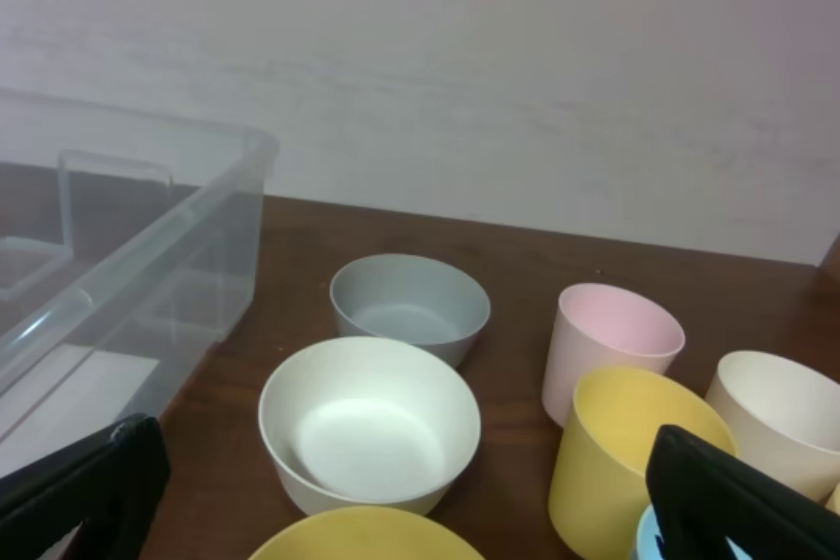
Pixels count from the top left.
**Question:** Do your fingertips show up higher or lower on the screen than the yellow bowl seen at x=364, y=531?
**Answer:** higher

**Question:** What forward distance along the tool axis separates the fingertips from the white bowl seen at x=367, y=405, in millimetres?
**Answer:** 185mm

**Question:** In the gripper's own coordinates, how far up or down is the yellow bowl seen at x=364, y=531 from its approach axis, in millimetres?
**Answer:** 119mm down

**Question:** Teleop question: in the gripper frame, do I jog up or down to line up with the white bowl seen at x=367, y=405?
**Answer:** down

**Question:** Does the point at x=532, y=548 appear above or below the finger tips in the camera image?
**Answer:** below

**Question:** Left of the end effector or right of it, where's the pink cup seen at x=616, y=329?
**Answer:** right

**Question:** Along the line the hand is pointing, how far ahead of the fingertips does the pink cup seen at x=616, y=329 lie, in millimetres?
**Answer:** 232mm

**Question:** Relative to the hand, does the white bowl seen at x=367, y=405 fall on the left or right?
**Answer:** left

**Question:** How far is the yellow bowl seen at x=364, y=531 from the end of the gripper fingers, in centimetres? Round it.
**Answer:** 14cm

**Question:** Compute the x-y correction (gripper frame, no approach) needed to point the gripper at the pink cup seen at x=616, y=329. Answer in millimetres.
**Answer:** 148mm right, then 106mm down

